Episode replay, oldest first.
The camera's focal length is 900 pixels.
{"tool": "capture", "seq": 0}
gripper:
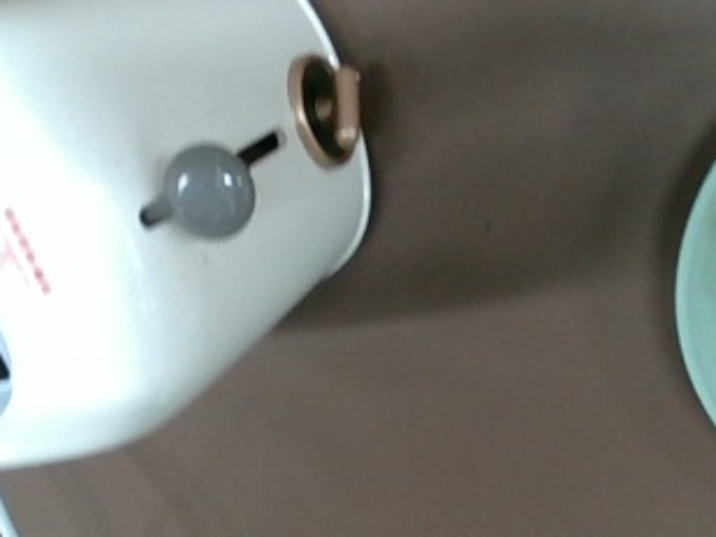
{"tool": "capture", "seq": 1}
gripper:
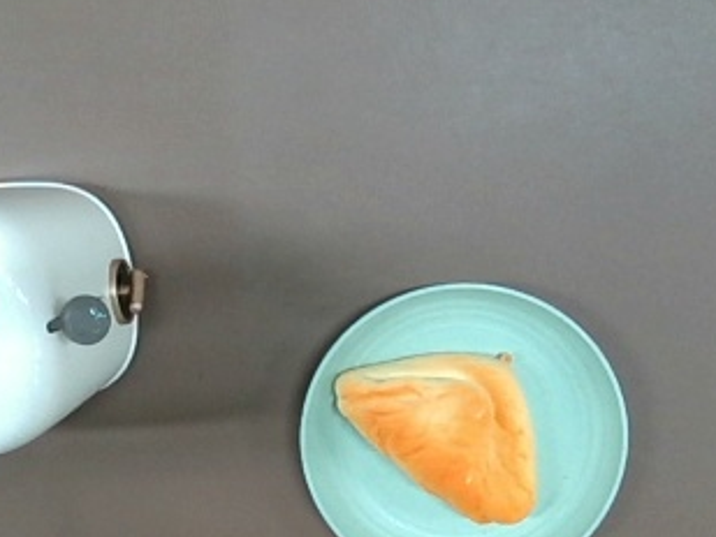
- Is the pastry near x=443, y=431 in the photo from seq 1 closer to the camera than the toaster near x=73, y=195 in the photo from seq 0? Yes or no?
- No
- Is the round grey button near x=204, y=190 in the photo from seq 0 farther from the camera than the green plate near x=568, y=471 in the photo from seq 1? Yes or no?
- No
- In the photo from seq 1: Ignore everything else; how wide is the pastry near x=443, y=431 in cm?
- 10.0 cm
